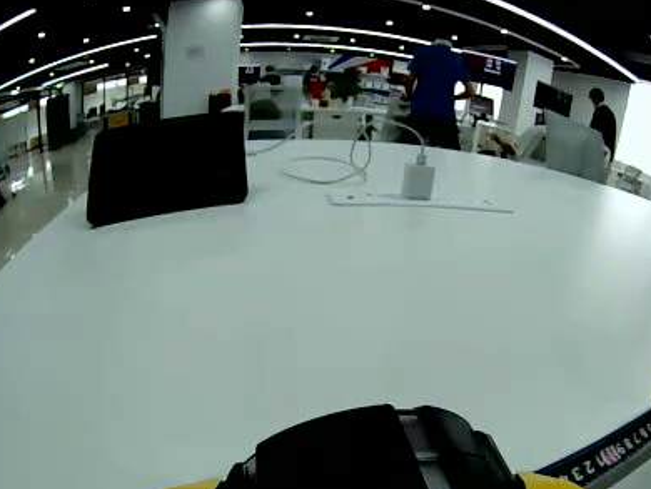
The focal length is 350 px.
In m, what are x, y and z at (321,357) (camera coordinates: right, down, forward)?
(-0.004, 0.069, 0.210)

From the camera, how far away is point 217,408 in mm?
171

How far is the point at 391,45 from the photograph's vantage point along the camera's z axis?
6066 mm

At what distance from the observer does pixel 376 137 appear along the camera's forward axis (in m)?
3.535

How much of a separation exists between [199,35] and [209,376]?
5.950 meters

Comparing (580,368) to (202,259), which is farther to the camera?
(202,259)

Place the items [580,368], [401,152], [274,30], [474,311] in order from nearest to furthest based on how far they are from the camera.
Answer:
[580,368], [474,311], [401,152], [274,30]

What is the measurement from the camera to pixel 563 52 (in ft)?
15.129

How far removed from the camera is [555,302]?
0.277 meters

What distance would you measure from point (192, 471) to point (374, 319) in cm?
16.0

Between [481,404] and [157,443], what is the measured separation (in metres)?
0.181

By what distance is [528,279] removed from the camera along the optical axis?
31.4 cm

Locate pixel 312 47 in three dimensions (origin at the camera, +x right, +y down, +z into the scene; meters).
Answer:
(-0.384, -3.842, 6.157)

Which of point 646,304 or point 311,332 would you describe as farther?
point 646,304

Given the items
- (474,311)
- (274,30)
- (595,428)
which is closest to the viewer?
(595,428)

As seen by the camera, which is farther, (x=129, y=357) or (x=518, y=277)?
(x=518, y=277)

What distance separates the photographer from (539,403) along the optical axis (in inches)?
6.73

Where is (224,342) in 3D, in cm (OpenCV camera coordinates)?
(-6.7, 6.1, 21.9)

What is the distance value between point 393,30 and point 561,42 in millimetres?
3038

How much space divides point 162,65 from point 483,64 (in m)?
4.548

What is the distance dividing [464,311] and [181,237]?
0.967 ft

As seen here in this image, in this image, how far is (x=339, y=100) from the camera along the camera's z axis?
354.1cm

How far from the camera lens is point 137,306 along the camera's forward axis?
9.98 inches
